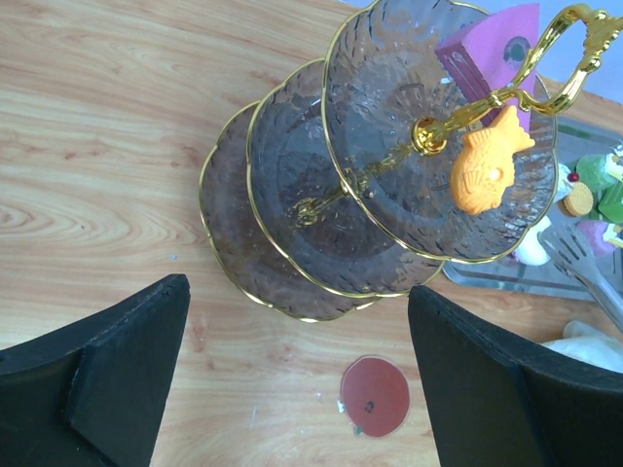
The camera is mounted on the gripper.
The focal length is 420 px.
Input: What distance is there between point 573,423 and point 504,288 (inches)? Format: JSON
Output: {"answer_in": 20.4}
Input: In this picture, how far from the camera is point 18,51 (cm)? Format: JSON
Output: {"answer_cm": 38.8}
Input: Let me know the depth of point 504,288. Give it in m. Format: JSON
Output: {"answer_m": 0.533}
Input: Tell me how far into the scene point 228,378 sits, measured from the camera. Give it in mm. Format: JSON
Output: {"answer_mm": 407}
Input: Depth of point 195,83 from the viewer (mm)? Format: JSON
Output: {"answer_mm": 443}
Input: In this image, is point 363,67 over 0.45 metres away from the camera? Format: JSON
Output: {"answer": false}
